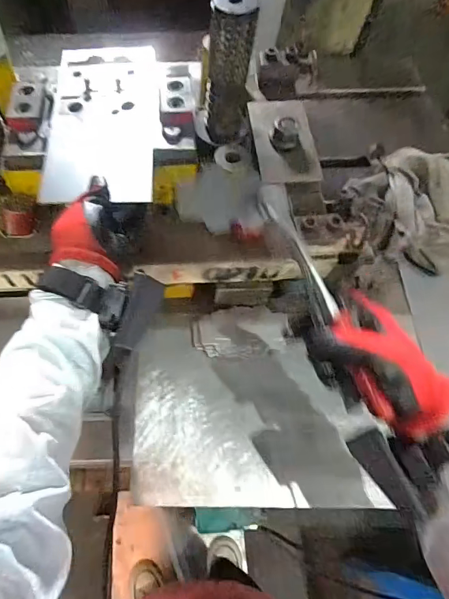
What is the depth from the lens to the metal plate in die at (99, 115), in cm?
47.5
